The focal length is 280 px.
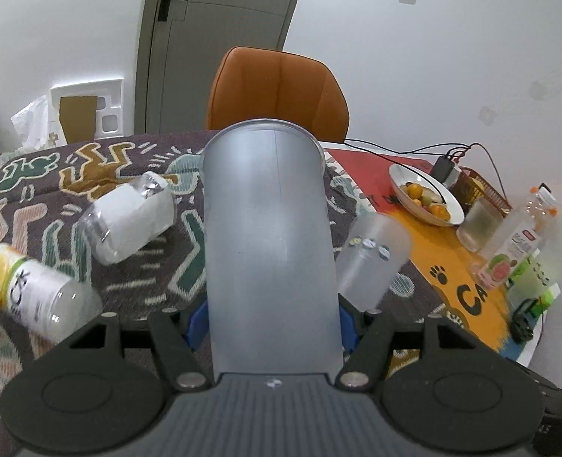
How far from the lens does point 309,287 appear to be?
11.4 centimetres

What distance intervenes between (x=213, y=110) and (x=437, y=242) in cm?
59.2

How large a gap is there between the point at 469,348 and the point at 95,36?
1.723 m

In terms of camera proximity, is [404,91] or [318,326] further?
[404,91]

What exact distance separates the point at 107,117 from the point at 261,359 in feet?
5.586

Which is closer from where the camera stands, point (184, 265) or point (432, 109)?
point (184, 265)

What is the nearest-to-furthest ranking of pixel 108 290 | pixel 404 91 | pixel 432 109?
pixel 108 290
pixel 432 109
pixel 404 91

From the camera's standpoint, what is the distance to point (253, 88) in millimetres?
706

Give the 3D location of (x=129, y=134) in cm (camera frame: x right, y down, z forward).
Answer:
(-92.5, -58.0, 145.4)

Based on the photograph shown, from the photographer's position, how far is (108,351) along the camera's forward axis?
0.204 ft

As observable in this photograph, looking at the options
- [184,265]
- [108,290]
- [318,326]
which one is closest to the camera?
[318,326]

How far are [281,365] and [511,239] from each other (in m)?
0.480

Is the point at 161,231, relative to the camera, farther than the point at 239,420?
Yes

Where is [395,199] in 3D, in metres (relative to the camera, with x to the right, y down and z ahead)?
(0.241, -0.062, 0.548)

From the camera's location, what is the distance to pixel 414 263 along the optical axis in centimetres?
41.7

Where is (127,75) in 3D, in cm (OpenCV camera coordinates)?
(-85.2, -86.3, 121.2)

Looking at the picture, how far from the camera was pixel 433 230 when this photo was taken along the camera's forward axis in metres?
0.509

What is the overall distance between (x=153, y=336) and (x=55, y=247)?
275 millimetres

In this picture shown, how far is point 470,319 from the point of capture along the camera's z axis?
355mm

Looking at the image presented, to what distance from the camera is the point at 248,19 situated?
128.6cm

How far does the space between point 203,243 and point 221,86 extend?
1.633 feet

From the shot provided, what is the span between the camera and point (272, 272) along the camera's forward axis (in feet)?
0.368

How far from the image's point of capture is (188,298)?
0.261 meters
